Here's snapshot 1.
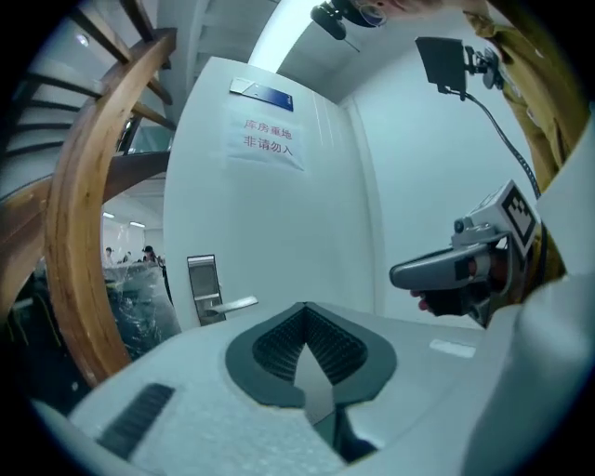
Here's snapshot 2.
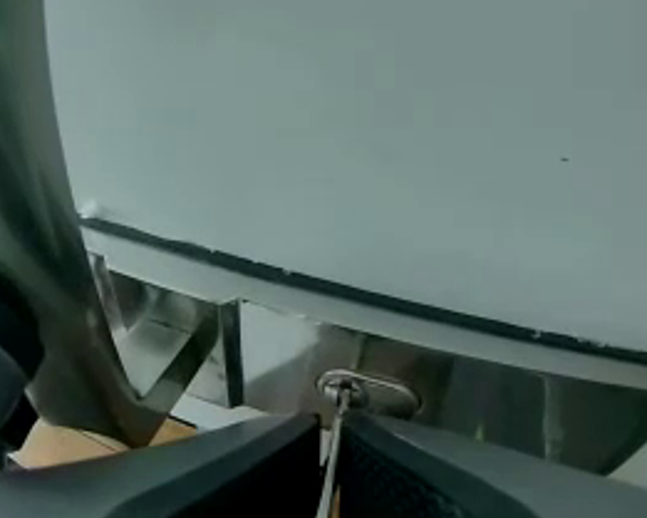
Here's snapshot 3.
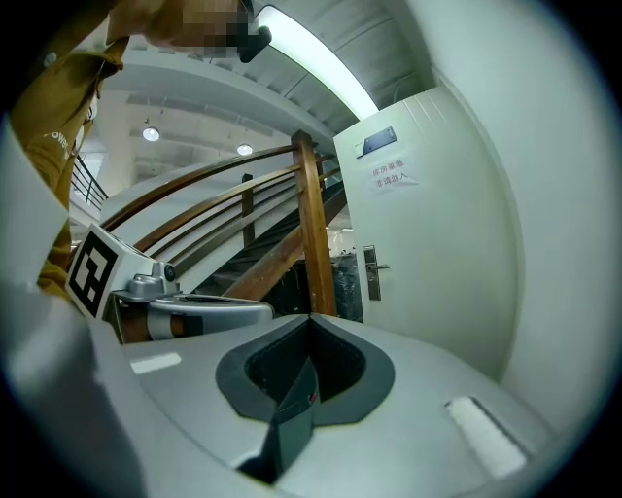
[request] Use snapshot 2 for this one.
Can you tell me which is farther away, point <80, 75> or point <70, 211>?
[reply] point <80, 75>
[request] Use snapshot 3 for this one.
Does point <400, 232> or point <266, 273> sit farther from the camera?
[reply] point <266, 273>
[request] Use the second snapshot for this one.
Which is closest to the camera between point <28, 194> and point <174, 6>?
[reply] point <28, 194>
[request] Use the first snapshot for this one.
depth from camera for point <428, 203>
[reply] about 19.0 inches
